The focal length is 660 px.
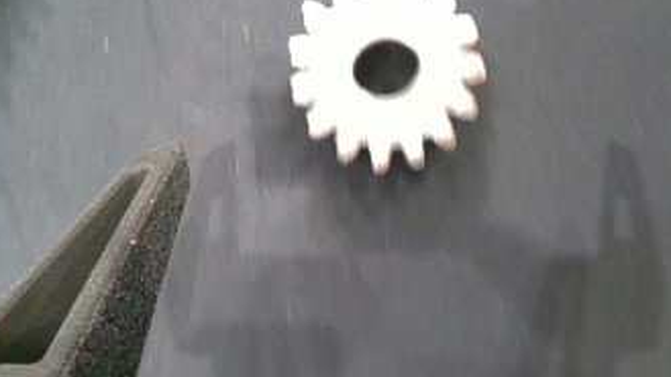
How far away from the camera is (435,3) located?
0.472 ft

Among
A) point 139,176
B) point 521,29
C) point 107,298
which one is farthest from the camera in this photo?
point 521,29

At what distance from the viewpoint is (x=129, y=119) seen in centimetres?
17.4

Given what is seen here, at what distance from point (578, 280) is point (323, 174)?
7.2 cm

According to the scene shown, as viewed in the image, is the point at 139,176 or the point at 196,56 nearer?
the point at 139,176

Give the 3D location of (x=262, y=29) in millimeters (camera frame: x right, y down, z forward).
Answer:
(-18, -40, 168)

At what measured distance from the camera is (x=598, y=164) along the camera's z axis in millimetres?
165

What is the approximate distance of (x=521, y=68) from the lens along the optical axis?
0.16 m

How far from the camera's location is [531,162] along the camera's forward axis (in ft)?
0.55

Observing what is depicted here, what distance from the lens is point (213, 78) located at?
0.17 metres

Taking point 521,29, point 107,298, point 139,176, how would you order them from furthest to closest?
point 521,29 > point 139,176 > point 107,298

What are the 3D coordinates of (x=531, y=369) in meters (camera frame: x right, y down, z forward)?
(0.053, 0.049, 0.174)

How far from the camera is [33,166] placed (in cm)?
17.8

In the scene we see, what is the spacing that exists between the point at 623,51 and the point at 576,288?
0.203 ft

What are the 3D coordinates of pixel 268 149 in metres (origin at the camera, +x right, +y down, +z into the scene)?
(-0.017, -0.010, 0.172)

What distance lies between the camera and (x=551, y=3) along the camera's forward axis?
0.528 ft

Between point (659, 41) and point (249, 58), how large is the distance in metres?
0.10

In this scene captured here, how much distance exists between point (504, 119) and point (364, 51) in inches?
1.67

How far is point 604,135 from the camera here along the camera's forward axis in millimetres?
164

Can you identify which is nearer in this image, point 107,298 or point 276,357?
point 107,298

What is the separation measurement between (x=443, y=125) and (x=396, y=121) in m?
0.01

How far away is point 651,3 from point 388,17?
0.224ft
